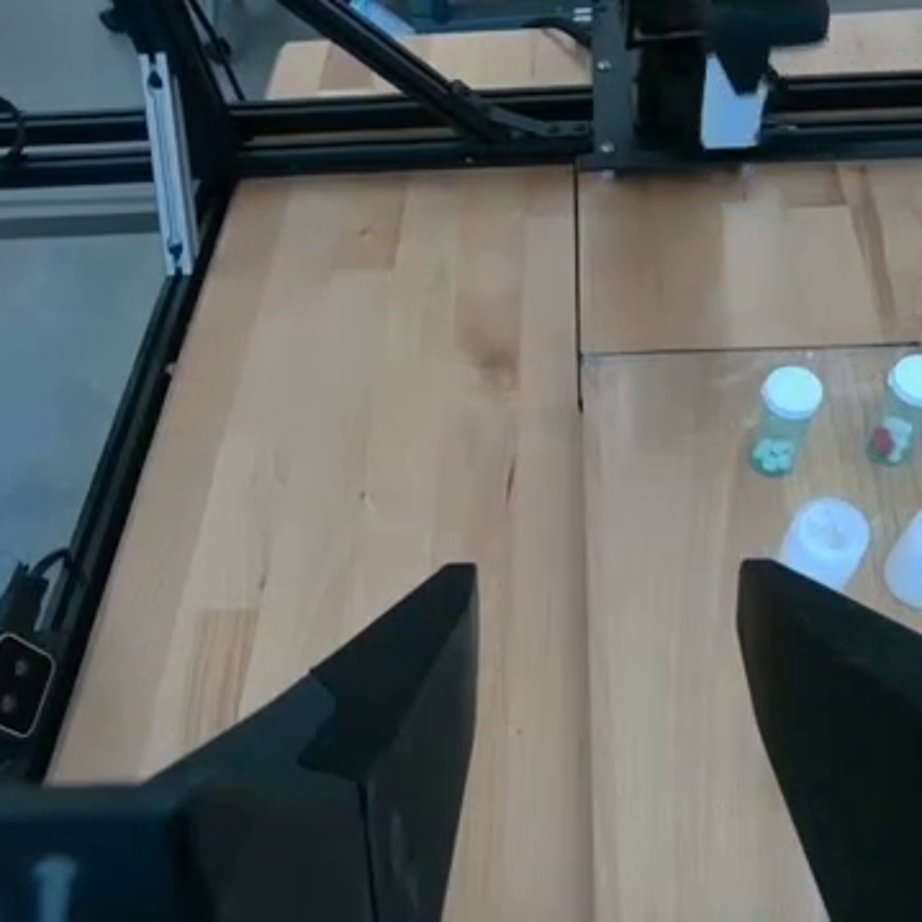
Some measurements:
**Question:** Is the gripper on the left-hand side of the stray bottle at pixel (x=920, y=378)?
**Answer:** yep

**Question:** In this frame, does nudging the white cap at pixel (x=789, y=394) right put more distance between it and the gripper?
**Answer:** yep

